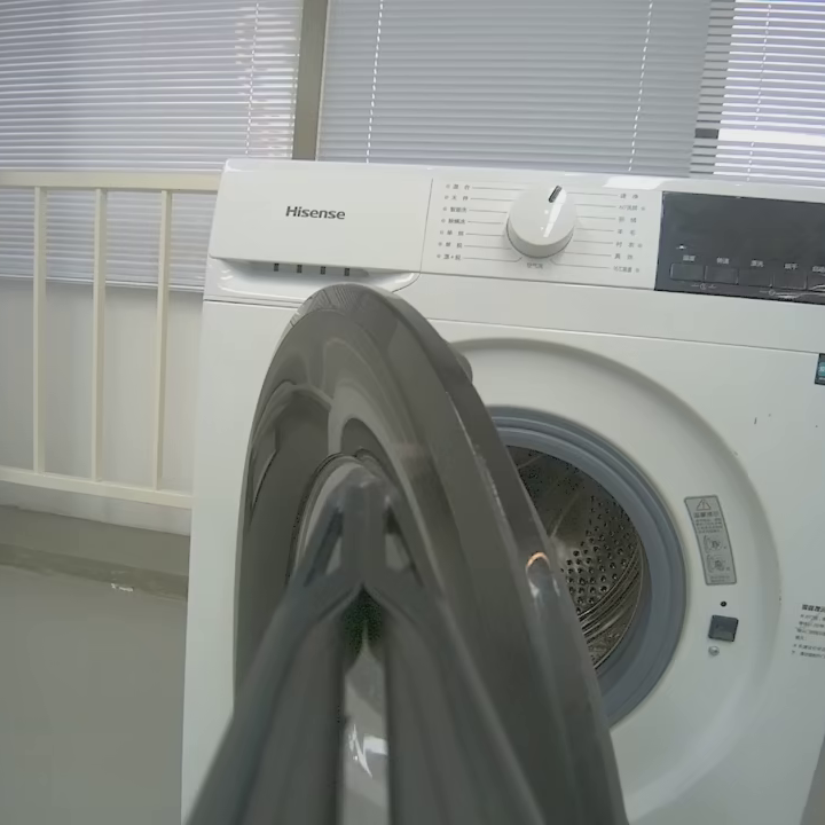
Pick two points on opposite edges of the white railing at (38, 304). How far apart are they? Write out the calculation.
Actual span ≈ 69.4 cm
Opposite edges: (35, 485), (41, 172)
Apparent span = √((41 - 35)² + (485 - 172)²) = 313 px
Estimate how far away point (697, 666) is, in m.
0.47
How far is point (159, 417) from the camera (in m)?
1.21
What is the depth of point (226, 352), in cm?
50.3
